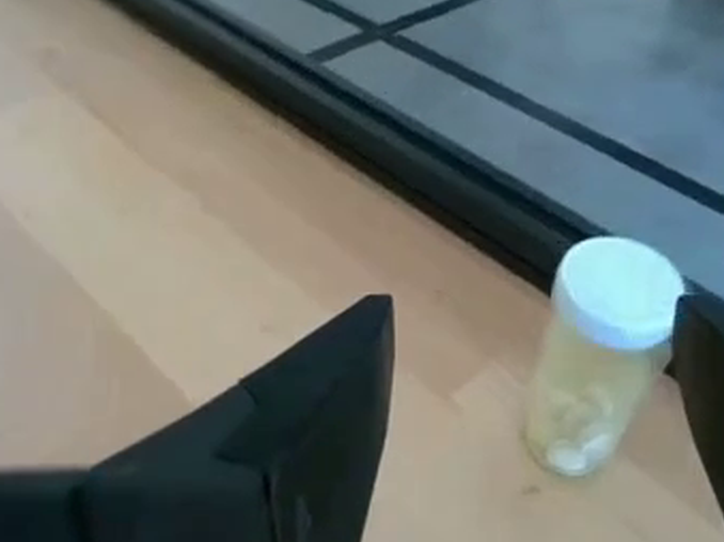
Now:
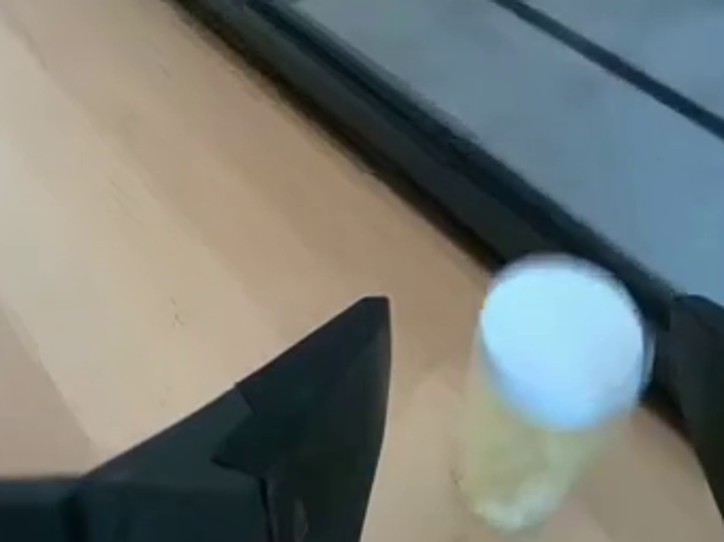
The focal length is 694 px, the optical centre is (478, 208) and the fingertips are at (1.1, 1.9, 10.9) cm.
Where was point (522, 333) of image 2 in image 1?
[597, 289]
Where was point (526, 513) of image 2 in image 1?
[587, 460]
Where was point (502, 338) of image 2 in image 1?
[578, 293]
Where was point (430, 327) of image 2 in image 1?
[483, 330]
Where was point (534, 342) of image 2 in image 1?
[606, 293]
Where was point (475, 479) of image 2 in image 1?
[541, 434]
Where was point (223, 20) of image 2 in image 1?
[256, 82]
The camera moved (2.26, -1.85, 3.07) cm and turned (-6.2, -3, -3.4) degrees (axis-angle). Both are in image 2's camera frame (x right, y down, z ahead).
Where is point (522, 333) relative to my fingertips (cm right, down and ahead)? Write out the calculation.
In image 1: (597, 289)
Lens distortion: small
With the camera's turn undone = (597, 289) rotated by (6.2, 3, 3.4) degrees = (631, 222)
Disparity in y = 222 - 333 = -111 px
Pixels from centre = 222 - 208 = 14 px
Depth = (focal length × move down - pixels from centre × move ahead) / disparity = (694 × (-1.85) - 14 × 3.07) / (-111) = (-1283.9 - 42.98) / (-111) = -1326.88 / (-111) = 12.0 cm
Right of the camera = (x - centre x) × depth / focal length = (522 - 478) × 12.0 / 694 = 0.8 cm
Down from the camera = (y - centre y) × depth / focal length = (333 - 208) × 12.0 / 694 = 2.2 cm
From the fingertips = (right, down, depth) - fingertips = (0.8, 2.2, 12.0) - (1.1, 1.9, 10.9) = (-0.3, 0.3, 1.1) cm
Would closing now pinch that exact spot? maybe
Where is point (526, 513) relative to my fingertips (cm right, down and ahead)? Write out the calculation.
In image 1: (587, 460)
Lens distortion: small
With the camera's turn undone = (587, 460) rotated by (6.2, 3, 3.4) degrees = (608, 387)
Disparity in y = 387 - 513 = -126 px
Pixels from centre = 387 - 208 = 179 px
Depth = (focal length × move down - pixels from centre × move ahead) / disparity = (694 × (-1.85) - 179 × 3.07) / (-126) = (-1283.9 - 549.53) / (-126) = -1833.43 / (-126) = 14.6 cm
Right of the camera = (x - centre x) × depth / focal length = (526 - 478) × 14.6 / 694 = 1.0 cm
Down from the camera = (y - centre y) × depth / focal length = (513 - 208) × 14.6 / 694 = 6.4 cm
From the fingertips = (right, down, depth) - fingertips = (1.0, 6.4, 14.6) - (1.1, 1.9, 10.9) = (-0.1, 4.5, 3.7) cm
Would closing now pinch that exact spot? no
